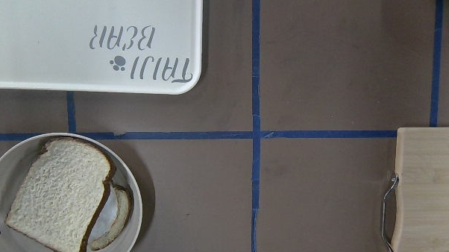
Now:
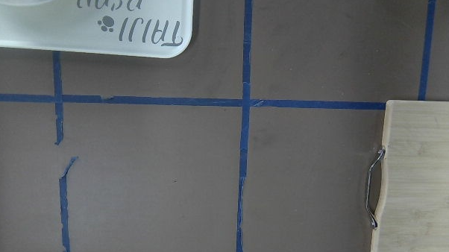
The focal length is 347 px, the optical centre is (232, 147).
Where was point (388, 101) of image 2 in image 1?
[399, 129]
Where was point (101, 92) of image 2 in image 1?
[114, 129]
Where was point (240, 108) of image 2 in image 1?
[251, 140]
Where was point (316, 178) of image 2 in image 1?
[330, 208]
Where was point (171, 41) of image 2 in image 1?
[181, 77]
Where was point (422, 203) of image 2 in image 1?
[440, 231]
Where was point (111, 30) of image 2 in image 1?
[123, 69]
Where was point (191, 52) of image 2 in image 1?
[201, 88]
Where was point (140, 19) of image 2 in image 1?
[151, 58]
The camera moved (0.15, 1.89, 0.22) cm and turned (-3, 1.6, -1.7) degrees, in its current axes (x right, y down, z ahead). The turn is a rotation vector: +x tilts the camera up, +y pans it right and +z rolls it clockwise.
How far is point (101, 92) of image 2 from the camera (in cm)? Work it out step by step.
Same point in image 1: (114, 129)
Lens distortion: small
Corrected for the turn = (114, 129) rotated by (3, -1.6, 1.7) degrees = (103, 107)
Shift in y = 107 - 92 = 15 px
Pixels from centre = 107 - 147 = -40 px
Depth = (focal length * move down - pixels from centre * move ahead) / shift = (347 * 1.89 - (-40) * 0.22) / 15 = (655.83 - (-8.8)) / 15 = 664.63 / 15 = 44.3 cm
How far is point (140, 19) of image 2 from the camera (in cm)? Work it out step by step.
Same point in image 1: (151, 58)
Lens distortion: small
Corrected for the turn = (151, 58) rotated by (3, -1.6, 1.7) degrees = (142, 35)
Shift in y = 35 - 19 = 16 px
Pixels from centre = 35 - 147 = -112 px
Depth = (focal length * move down - pixels from centre * move ahead) / shift = (347 * 1.89 - (-112) * 0.22) / 16 = (655.83 - (-24.64)) / 16 = 680.47 / 16 = 42.5 cm
